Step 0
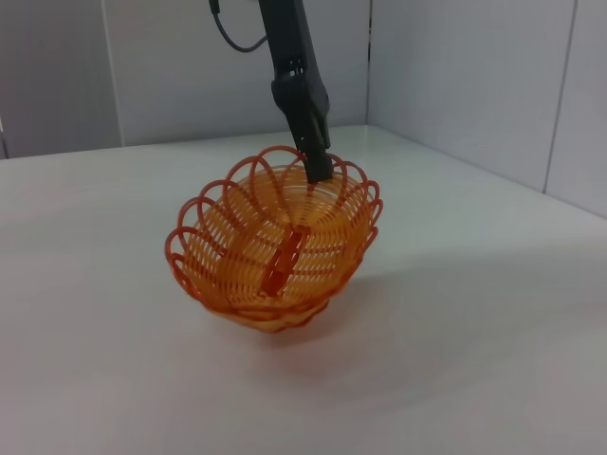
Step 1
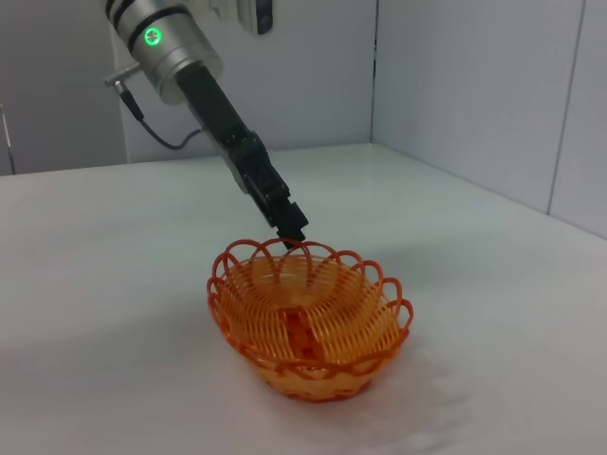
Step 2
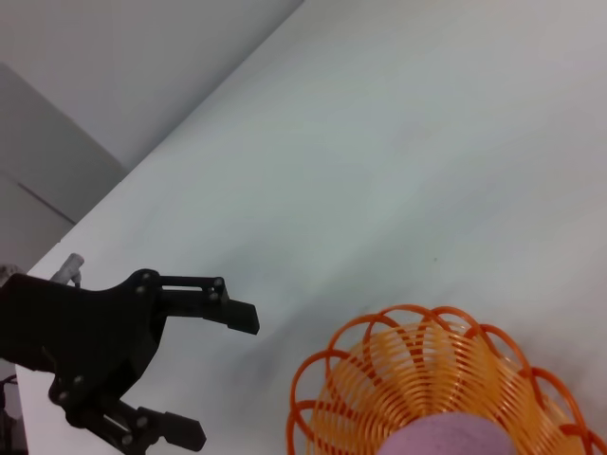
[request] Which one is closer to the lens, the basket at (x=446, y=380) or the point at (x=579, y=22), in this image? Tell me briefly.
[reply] Looks like the basket at (x=446, y=380).
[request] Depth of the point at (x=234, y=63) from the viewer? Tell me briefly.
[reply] Roughly 68.5 cm.
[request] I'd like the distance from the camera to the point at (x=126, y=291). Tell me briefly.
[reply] About 31.3 cm.
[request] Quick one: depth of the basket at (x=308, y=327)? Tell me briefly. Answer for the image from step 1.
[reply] Somewhere near 40.2 cm.
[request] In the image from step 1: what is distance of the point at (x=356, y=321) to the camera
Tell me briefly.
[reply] Maybe 39.8 cm.
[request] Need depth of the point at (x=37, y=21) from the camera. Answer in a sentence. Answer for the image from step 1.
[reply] The depth is 99.6 cm.
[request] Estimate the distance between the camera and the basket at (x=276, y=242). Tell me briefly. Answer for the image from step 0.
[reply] Looks like 41.2 cm.
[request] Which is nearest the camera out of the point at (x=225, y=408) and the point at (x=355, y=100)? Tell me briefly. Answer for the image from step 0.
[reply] The point at (x=225, y=408), I think.
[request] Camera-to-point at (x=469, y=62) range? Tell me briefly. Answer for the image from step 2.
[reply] Around 45.0 cm.
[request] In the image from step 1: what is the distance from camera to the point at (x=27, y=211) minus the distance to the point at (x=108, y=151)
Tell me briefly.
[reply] Around -41.6 cm, I think.
